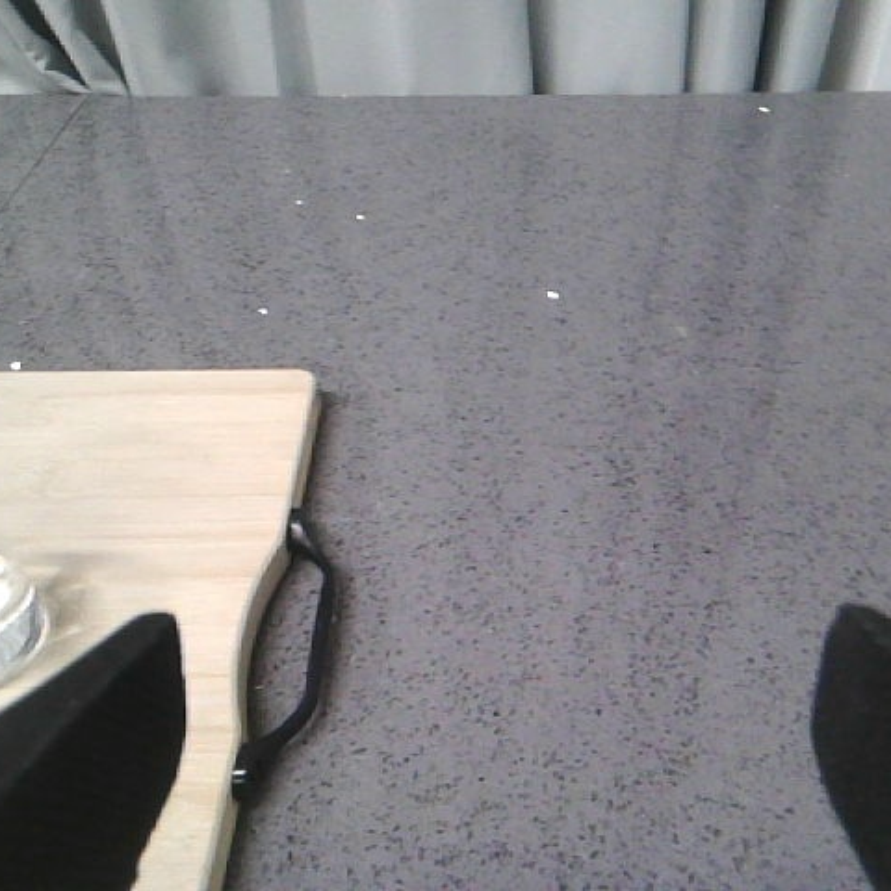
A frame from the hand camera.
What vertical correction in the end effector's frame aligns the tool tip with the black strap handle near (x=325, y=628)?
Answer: 11.1cm down
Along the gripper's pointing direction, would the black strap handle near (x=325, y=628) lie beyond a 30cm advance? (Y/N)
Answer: N
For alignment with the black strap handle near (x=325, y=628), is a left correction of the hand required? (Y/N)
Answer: Y
